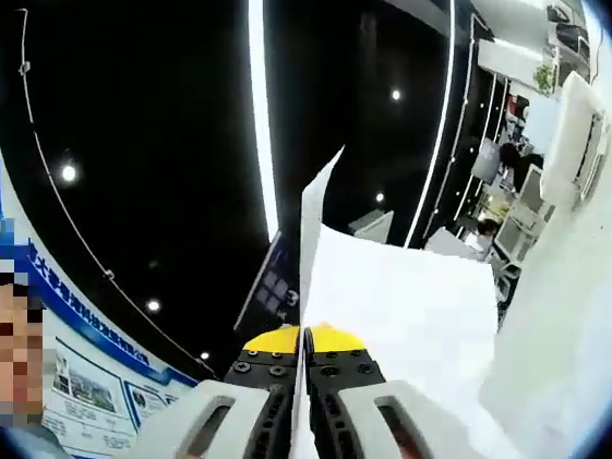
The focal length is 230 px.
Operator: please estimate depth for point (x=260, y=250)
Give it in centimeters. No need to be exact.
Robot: 276cm from the camera.
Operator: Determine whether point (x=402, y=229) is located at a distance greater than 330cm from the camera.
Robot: Yes
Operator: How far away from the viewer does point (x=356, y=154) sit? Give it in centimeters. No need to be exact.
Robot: Looks like 278cm.
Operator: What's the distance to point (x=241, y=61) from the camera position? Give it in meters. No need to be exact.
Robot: It's 1.51m away.
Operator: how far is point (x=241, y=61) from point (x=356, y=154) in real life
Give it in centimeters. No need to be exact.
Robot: Looks like 180cm.
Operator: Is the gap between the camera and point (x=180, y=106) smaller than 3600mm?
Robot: Yes
